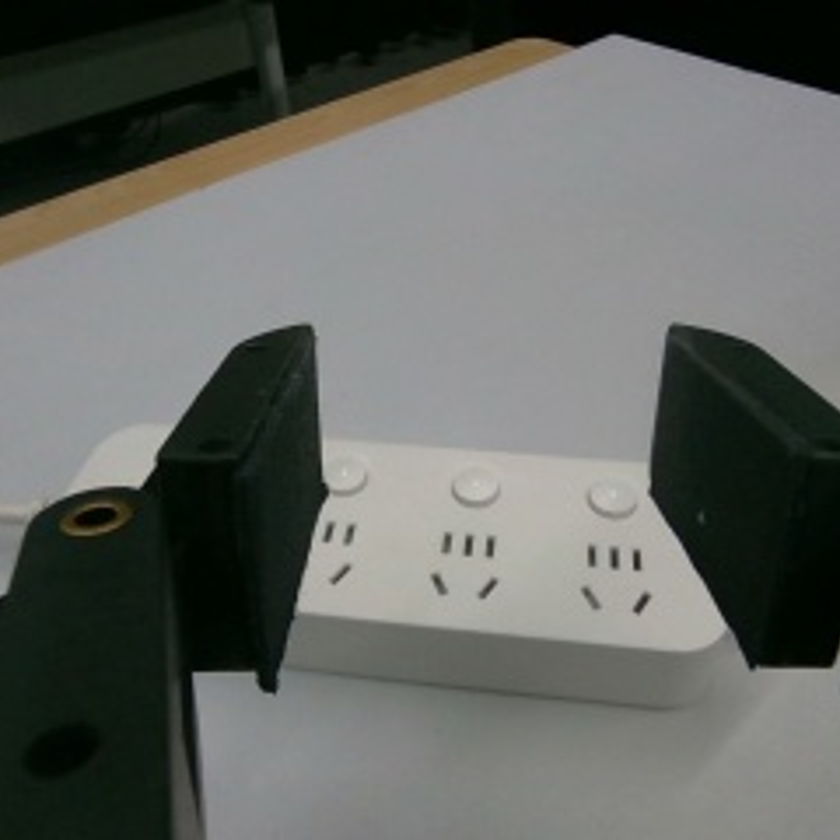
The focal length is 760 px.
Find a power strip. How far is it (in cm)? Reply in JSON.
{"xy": [502, 579], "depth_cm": 21.5}
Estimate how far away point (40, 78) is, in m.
1.480
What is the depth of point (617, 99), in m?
0.569
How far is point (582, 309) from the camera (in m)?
0.361
